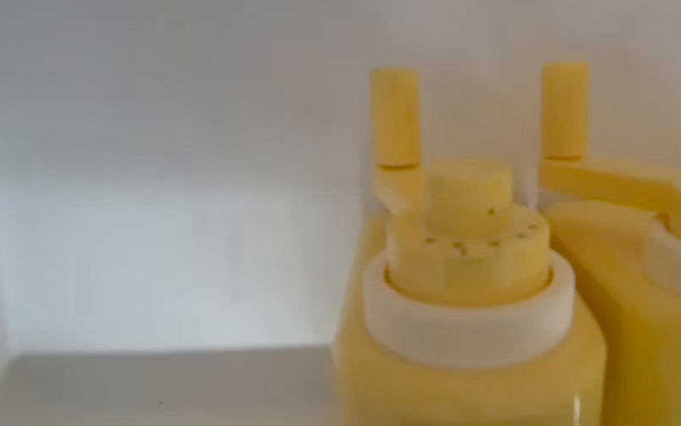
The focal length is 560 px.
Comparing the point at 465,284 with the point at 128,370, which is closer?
the point at 465,284

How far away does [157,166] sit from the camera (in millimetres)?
161

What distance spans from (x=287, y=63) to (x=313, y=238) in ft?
0.142

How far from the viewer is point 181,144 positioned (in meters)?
0.159

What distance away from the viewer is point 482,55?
0.143 meters

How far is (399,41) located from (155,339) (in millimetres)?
103

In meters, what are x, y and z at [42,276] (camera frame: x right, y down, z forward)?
(-0.076, 0.016, 0.173)

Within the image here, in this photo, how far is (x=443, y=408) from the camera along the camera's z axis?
76 mm

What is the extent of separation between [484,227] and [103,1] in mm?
113

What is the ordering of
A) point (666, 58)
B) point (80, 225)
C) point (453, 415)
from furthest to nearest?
point (80, 225)
point (666, 58)
point (453, 415)

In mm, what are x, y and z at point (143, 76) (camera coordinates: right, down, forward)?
(-46, -31, 156)

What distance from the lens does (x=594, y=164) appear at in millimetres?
113

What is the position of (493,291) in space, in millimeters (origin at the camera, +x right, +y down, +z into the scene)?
(22, 11, 79)

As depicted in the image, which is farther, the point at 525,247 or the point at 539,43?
the point at 539,43

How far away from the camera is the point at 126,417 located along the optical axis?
0.172 meters

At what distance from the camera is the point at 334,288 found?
0.164 meters

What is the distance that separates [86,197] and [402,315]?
0.369 feet

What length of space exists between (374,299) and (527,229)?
25 mm

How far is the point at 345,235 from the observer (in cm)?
16.0

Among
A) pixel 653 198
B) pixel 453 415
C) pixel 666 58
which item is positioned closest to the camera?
pixel 453 415

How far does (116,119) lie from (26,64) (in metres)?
0.022

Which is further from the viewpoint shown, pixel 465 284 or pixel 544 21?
pixel 544 21

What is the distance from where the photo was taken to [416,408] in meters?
0.077
